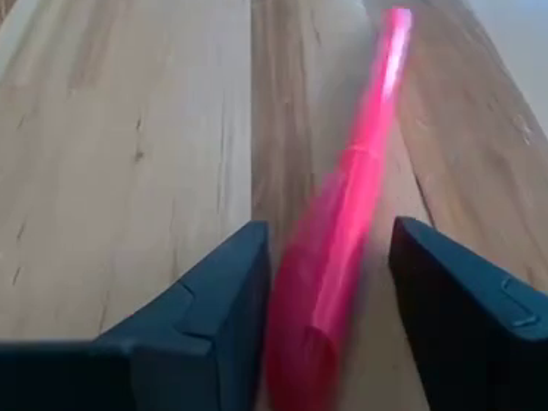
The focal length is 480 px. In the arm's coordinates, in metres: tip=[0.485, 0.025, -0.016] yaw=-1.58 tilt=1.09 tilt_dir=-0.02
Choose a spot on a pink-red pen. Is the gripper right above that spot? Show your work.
Pink-red pen: at (351, 191)
Going straight down, the gripper lands at: (330, 240)
Offset right in the image ≈ 0.003 m
Offset up in the image ≈ 0.000 m
Image right, in the arm's axes = (cos(yaw), sin(yaw)) = (cos(-1.58), sin(-1.58)) = (-0.009, -1.000)
Image up, in the arm's axes = (-sin(yaw), cos(yaw)) = (1.000, -0.009)
Move = offset right × image right + offset up × image up = 0.003 × (-0.009, -1.000) + 0.000 × (1.000, -0.009) = (0.000, -0.003) m
Goal = tip + move = (0.485, 0.025) + (0.000, -0.003) = (0.485, 0.022) m
Length of the move = √(0.000² + (-0.003)²) = 0.003 m
Lined up (within 0.02 m)? 0.003 < 0.02, so yes
